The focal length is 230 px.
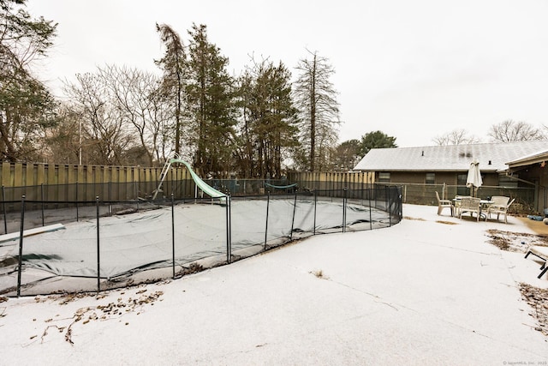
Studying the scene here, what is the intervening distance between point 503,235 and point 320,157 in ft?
45.8

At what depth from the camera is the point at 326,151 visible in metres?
20.3

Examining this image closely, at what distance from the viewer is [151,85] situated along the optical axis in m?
17.4

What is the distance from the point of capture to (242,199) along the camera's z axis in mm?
6176

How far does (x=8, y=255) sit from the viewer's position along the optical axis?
178 inches

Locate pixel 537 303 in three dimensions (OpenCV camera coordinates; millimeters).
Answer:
(3481, 1596, 3000)

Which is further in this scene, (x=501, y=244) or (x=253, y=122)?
(x=253, y=122)

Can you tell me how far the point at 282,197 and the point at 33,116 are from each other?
451 inches

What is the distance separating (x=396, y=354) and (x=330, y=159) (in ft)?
68.6

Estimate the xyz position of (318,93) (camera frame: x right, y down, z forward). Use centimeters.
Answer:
(355, -704, 1794)

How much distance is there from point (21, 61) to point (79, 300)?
41.8 ft

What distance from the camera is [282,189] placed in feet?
55.0

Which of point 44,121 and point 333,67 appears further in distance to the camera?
point 333,67

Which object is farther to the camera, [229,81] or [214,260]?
[229,81]

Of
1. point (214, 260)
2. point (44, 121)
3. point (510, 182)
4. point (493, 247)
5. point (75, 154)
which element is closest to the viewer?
point (214, 260)

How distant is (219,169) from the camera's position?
17.6 metres

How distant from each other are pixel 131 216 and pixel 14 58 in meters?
9.93

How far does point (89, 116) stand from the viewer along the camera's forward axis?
16391mm

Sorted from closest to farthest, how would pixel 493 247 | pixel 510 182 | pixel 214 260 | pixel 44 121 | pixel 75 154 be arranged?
pixel 214 260, pixel 493 247, pixel 44 121, pixel 510 182, pixel 75 154

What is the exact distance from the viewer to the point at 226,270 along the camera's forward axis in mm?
4168

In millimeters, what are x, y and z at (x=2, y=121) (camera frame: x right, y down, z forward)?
(-11867, -2691, 9906)

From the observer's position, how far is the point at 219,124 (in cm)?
1619

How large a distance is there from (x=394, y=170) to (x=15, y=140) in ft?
76.2
